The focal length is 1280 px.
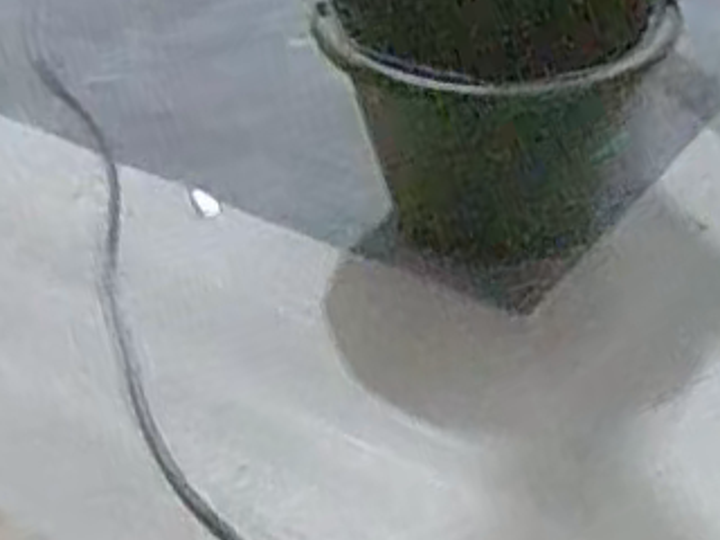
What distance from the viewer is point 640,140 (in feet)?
3.342

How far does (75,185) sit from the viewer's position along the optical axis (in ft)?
3.417

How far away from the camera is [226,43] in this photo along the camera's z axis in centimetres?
119.4

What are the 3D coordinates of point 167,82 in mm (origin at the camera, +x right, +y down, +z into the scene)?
(-174, -173, 1206)

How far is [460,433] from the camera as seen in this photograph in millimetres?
805

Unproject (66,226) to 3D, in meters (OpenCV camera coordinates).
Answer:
(-0.216, -0.033, 0.990)

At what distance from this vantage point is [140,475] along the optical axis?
80.6cm

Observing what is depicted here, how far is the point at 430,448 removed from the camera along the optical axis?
794mm

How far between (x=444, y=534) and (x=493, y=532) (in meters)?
0.028

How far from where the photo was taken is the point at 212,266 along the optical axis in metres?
0.960

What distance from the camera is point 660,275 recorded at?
0.886 m

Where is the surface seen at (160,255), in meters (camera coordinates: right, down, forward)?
(-0.143, -0.011, 0.963)

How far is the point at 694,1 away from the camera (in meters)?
1.239

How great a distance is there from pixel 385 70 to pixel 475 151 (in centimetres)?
8.1
